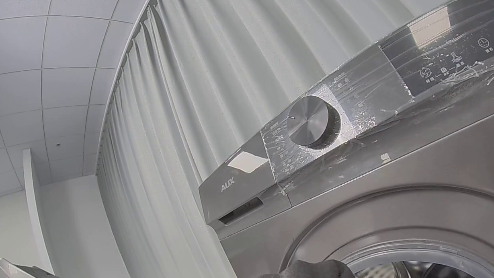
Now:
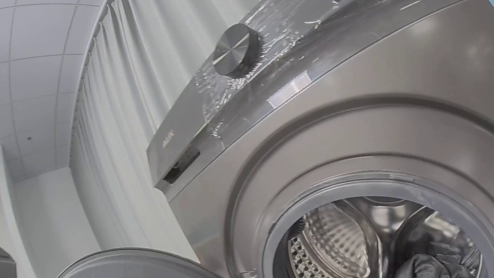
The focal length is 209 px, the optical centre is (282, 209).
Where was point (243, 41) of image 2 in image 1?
[319, 114]
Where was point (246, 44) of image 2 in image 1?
[323, 119]
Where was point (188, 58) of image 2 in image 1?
[224, 87]
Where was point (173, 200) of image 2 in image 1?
[226, 238]
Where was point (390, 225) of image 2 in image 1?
[421, 264]
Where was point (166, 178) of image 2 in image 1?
[221, 219]
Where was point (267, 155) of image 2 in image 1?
[331, 217]
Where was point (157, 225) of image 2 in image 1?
[184, 243]
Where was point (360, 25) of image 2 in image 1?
[429, 120]
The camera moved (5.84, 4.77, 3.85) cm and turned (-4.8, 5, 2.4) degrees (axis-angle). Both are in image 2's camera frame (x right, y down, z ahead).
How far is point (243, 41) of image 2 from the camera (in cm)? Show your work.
Same point in image 1: (319, 114)
Lens distortion: too large to triangulate
Depth ≈ 17.4 cm
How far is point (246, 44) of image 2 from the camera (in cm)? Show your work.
Same point in image 1: (323, 119)
Lens distortion: too large to triangulate
Depth ≈ 17.3 cm
